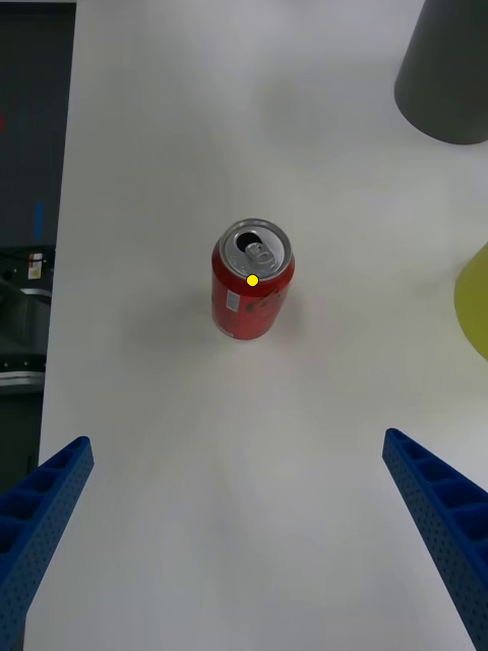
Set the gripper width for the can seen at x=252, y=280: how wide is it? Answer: 62mm.
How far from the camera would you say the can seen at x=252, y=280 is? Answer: 296mm.
